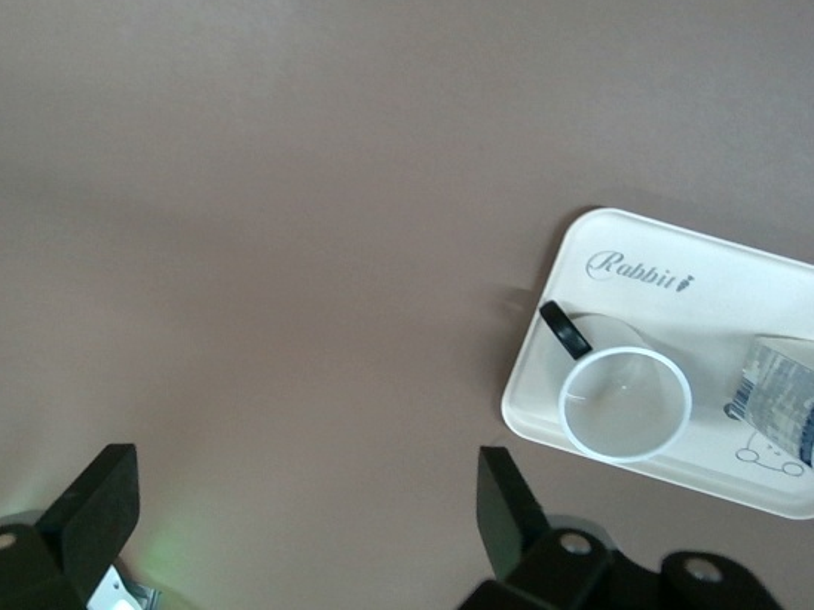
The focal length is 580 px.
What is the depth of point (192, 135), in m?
0.506
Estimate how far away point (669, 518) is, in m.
0.538
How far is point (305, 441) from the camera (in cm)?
56.5
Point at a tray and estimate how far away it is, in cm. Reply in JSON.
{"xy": [697, 291], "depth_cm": 48.4}
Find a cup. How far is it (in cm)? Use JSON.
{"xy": [624, 402], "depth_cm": 49.0}
